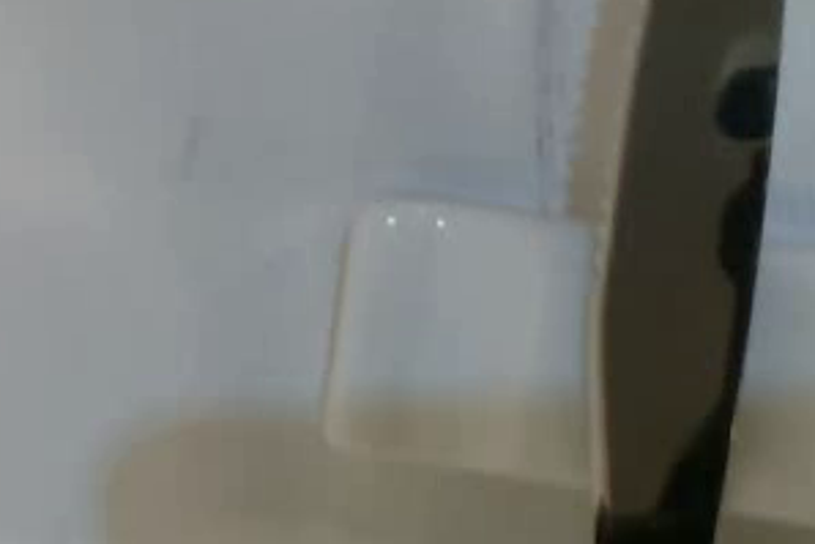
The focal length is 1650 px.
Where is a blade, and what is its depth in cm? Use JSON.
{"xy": [693, 176], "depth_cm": 18.5}
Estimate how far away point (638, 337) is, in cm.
19.0
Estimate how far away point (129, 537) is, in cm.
23.1
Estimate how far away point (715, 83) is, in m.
0.18
